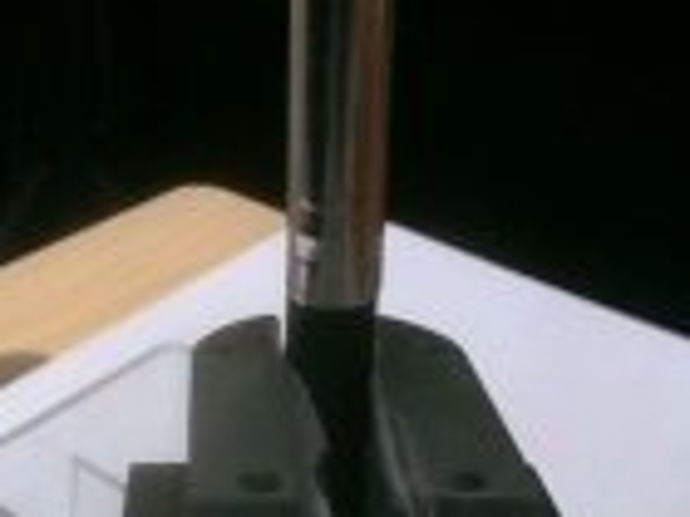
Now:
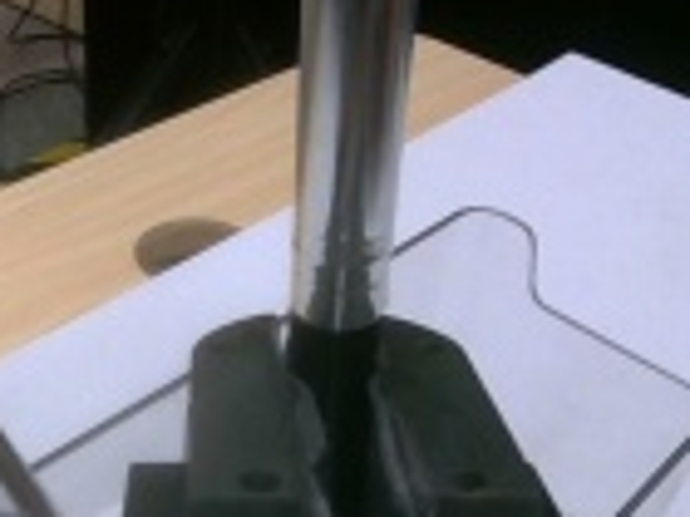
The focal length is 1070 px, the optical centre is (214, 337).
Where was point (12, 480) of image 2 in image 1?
out of view
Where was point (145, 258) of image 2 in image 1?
out of view
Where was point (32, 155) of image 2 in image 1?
out of view
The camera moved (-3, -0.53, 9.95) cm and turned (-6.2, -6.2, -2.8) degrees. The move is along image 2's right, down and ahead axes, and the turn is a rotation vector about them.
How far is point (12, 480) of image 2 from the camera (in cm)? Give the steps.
Same point in image 1: out of view, so can't triangulate
Depth by eye ≈ 14.0 cm
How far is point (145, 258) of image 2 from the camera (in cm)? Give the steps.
Same point in image 1: out of view, so can't triangulate
Depth by eye ≈ 39.8 cm
